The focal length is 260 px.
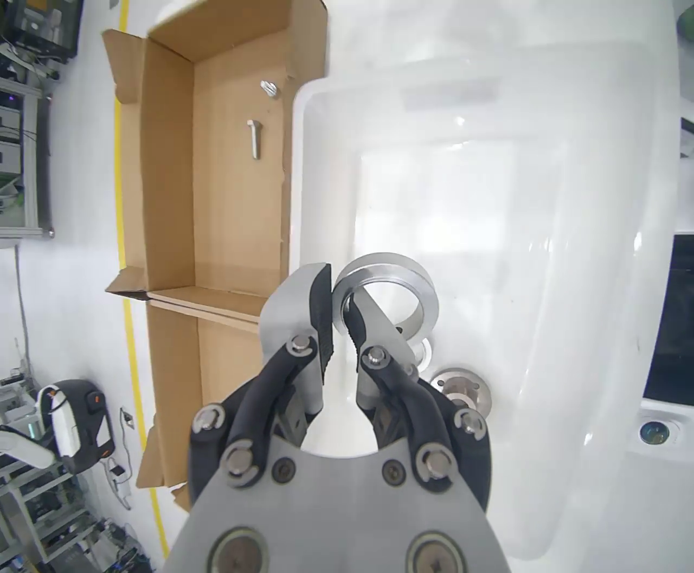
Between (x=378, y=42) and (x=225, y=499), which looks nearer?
(x=225, y=499)

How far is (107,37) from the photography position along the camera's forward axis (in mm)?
278

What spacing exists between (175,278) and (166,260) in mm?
28

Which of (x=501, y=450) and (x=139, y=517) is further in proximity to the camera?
(x=139, y=517)

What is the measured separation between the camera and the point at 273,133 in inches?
11.54

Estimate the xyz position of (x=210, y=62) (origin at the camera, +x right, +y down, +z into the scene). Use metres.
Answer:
(-0.167, -0.294, 0.316)

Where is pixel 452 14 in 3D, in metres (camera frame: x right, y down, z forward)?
(0.099, -0.240, 0.206)

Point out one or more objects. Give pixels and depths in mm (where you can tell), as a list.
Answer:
- flanged metal fitting (460, 388): 230 mm
- bolt (254, 139): 296 mm
- shallow white tray (460, 190): 223 mm
- metal ring (383, 262)

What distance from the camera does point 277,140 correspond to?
292 millimetres

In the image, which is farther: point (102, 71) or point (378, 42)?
point (102, 71)

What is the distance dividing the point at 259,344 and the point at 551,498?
347 mm

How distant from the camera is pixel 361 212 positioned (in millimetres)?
260

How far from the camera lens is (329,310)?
0.387ft

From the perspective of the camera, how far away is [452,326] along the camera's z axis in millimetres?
240

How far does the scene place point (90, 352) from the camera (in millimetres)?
2004

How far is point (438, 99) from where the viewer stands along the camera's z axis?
168 mm

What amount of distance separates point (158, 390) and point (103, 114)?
215.1 cm

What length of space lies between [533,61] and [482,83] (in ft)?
0.091
